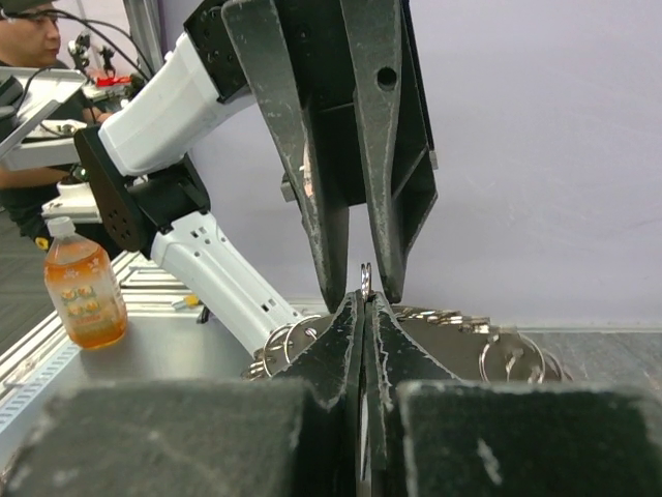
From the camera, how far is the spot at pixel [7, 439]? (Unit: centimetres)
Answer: 58.7 cm
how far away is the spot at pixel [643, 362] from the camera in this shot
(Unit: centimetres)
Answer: 57.7 cm
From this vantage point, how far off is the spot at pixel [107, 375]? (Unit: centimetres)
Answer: 67.5 cm
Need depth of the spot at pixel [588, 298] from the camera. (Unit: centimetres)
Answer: 70.8 cm
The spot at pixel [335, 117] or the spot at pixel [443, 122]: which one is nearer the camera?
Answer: the spot at pixel [335, 117]
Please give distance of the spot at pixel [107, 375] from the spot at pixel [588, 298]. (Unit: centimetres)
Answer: 75.9 cm
